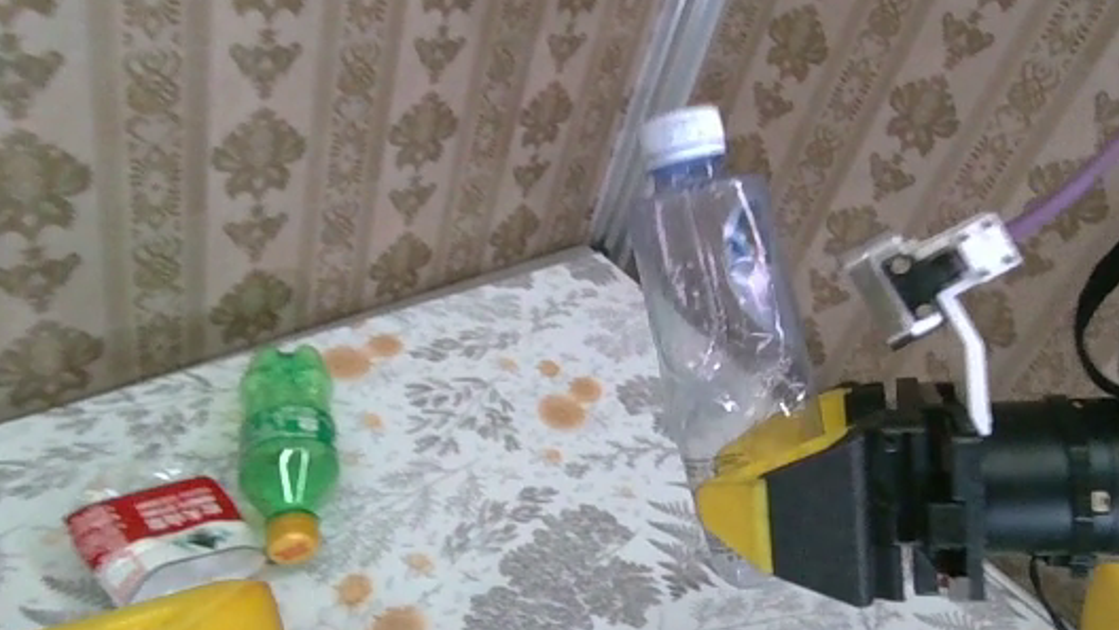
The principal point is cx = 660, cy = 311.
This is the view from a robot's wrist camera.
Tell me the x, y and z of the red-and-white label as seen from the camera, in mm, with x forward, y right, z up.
459, -272, -127

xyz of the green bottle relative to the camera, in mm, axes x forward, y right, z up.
517, -235, -85

